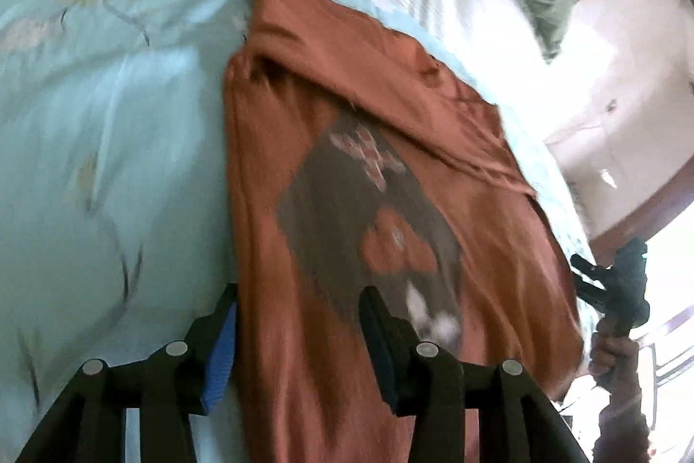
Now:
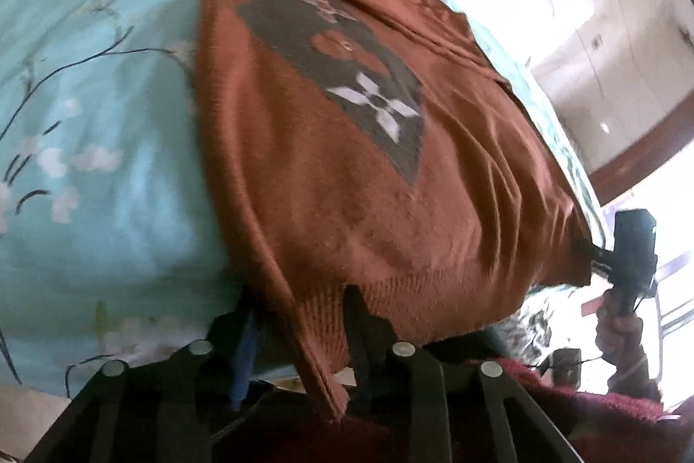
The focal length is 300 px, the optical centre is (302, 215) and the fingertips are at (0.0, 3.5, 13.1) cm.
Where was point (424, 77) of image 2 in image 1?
[463, 233]
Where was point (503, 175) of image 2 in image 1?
[522, 345]
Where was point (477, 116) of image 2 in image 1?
[507, 270]
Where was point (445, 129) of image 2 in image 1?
[478, 319]
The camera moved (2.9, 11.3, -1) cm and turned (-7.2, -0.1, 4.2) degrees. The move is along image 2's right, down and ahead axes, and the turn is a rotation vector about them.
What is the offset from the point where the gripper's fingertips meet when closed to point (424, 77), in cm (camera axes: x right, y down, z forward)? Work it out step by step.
Match in image 1: (463, 233)
Lens distortion: too large to triangulate
Depth by eye ≈ 25.7 cm
Right of the camera ≈ 12.1 cm
Down from the camera ≈ -13.8 cm
Offset = (right, down, depth) - fingertips = (12.1, -13.8, 25.7) - (0.0, 3.5, 13.1) = (12.1, -17.3, 12.6) cm
Would the fingertips close on that exact spot? no
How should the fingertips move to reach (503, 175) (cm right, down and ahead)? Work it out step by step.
Match in image 1: (522, 345)
Lens distortion: too large to triangulate
Depth by eye ≈ 22.0 cm
Right of the camera ≈ 17.8 cm
Down from the camera ≈ -3.6 cm
Offset = (right, down, depth) - fingertips = (17.8, -3.6, 22.0) - (0.0, 3.5, 13.1) = (17.8, -7.1, 8.9) cm
Would the fingertips close on that exact spot? no
